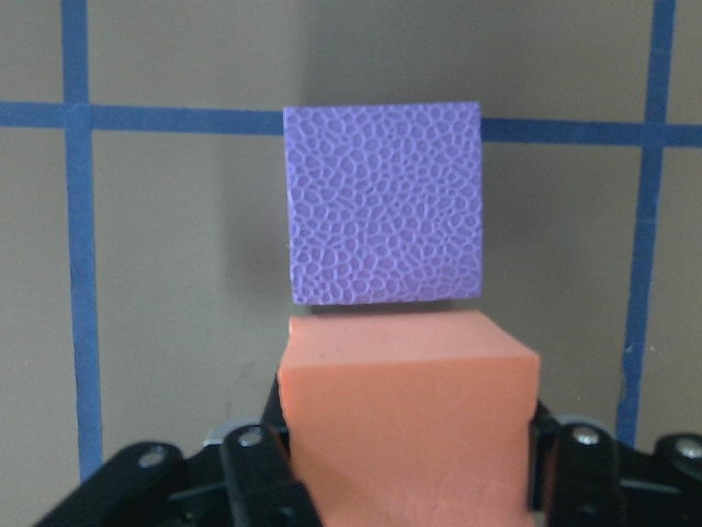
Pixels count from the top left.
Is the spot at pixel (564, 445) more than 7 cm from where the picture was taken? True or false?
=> True
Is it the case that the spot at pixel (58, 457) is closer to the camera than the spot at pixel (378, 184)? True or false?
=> False
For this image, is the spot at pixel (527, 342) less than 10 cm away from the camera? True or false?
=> False
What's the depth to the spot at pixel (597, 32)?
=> The camera is 21.3 cm from the spot at pixel (597, 32).
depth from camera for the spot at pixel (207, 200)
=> It's roughly 21.2 cm from the lens.
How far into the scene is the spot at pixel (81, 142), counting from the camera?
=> Roughly 20.6 cm from the viewpoint.
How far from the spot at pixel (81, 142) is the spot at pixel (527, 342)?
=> I get 20.5 cm.
